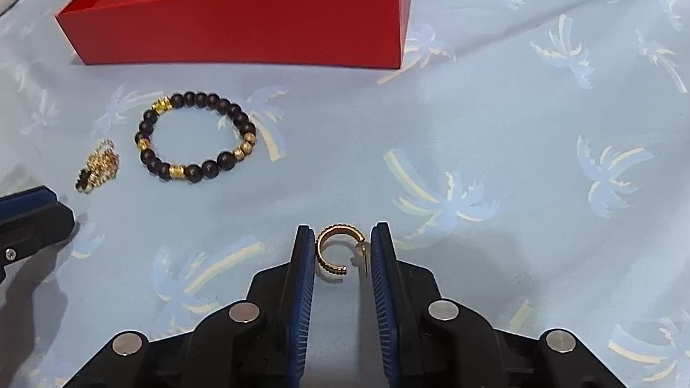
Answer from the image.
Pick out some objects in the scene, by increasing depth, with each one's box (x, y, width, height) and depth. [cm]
black bead bracelet: [134, 91, 122, 92], 16.5 cm
gold chain jewelry: [75, 139, 44, 54], 17.5 cm

